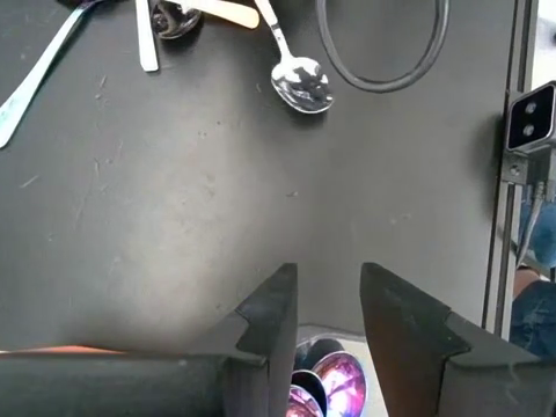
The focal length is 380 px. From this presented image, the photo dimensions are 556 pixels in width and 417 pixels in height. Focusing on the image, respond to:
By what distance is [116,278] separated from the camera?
0.879ft

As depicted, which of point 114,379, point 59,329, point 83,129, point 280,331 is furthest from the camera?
point 83,129

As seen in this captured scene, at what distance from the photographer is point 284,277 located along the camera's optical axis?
0.307ft

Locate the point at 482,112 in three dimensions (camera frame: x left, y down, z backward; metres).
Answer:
(-0.170, -0.079, -0.304)

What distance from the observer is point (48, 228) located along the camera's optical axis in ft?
0.889

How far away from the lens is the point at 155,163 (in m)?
0.283

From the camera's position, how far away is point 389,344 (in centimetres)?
8.0

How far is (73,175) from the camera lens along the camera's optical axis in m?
0.278

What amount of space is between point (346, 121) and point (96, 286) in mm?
222

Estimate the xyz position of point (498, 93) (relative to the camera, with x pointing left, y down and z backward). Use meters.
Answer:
(-0.186, -0.097, -0.307)

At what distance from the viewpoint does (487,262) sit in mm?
284

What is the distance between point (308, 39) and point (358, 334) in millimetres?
234

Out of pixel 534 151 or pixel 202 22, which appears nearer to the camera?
pixel 534 151

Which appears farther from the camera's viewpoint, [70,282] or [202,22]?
[202,22]

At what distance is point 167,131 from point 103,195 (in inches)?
2.59

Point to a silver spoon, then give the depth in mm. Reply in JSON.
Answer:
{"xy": [301, 85], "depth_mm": 289}

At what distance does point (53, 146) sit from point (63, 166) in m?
0.017

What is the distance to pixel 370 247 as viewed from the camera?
0.282 m
